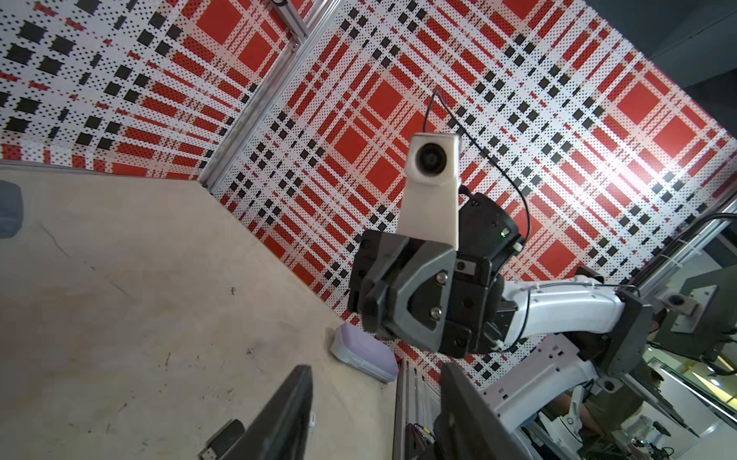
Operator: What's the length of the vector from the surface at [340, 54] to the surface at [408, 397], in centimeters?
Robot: roughly 82.6 cm
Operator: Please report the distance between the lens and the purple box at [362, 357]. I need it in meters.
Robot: Depth: 0.568 m.
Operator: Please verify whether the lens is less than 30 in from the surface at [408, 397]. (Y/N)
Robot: Y
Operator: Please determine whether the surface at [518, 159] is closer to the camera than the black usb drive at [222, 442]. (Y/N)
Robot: N
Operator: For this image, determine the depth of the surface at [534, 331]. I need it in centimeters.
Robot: It's 32.4 cm away.
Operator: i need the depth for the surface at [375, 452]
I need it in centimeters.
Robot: The camera is 45.2 cm from the surface at [375, 452].
